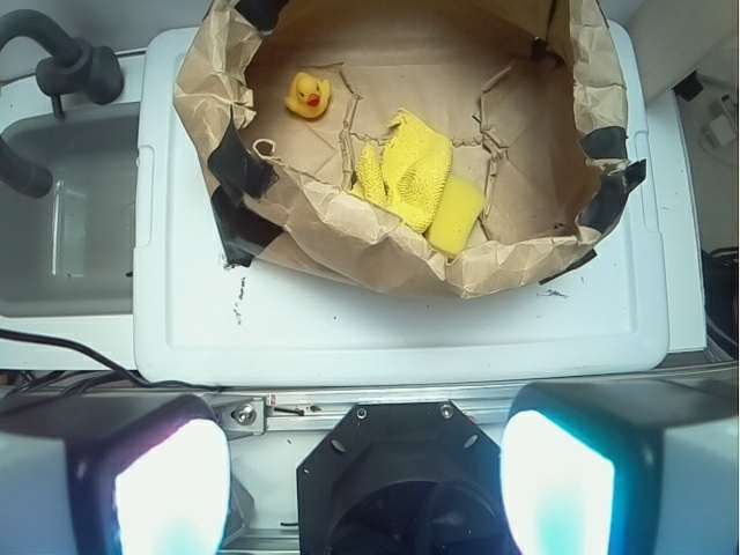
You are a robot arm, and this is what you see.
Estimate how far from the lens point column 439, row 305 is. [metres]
~0.309 metres
